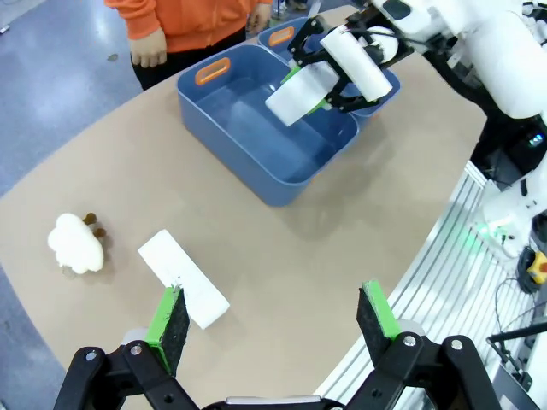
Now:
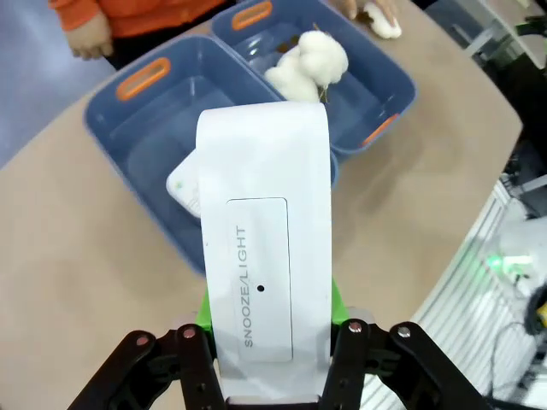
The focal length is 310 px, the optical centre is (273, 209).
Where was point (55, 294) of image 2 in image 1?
[135, 229]
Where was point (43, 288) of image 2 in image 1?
[122, 225]
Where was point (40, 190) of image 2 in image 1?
[120, 150]
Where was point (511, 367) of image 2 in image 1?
[515, 320]
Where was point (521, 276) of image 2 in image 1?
[507, 237]
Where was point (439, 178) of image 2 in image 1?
[425, 150]
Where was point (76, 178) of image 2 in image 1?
[155, 141]
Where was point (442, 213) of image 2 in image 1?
[431, 172]
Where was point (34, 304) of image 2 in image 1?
[111, 240]
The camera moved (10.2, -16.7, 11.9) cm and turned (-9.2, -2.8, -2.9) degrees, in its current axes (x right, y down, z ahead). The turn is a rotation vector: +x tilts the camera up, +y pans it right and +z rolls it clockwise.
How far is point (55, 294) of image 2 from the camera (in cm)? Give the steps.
Same point in image 1: (135, 229)
Lens distortion: too large to triangulate
Depth: about 33.5 cm
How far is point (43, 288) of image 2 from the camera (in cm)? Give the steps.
Same point in image 1: (122, 225)
Lens distortion: too large to triangulate
Depth: about 33.2 cm
